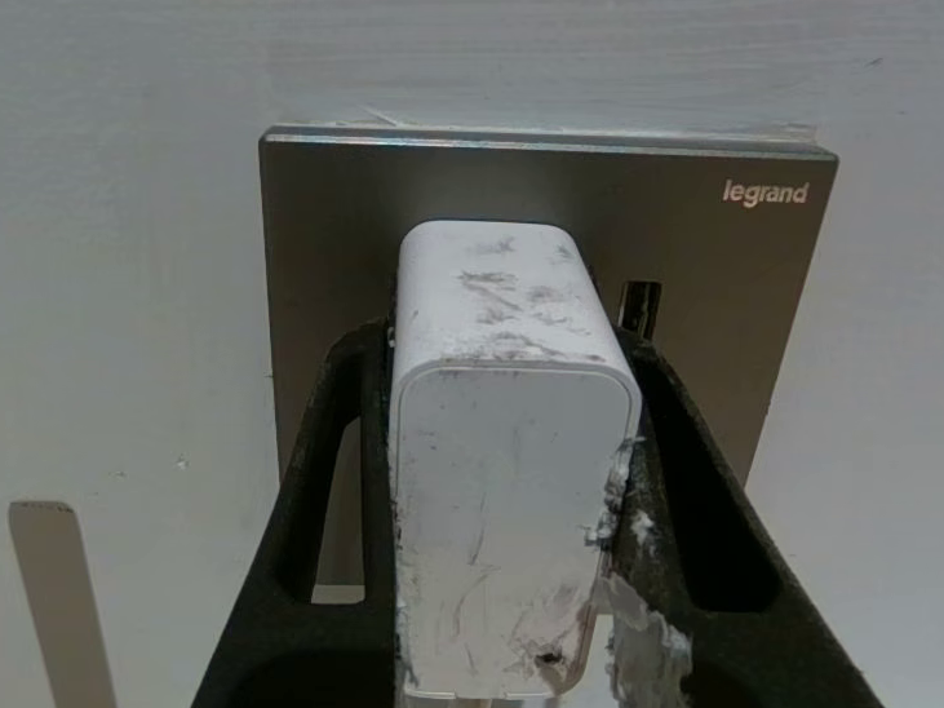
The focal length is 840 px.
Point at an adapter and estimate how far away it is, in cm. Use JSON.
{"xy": [509, 481], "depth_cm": 10.2}
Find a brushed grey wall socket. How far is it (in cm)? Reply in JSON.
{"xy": [753, 302], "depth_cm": 13.6}
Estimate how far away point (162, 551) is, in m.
0.170
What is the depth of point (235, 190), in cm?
13.4
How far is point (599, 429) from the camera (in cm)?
9.9
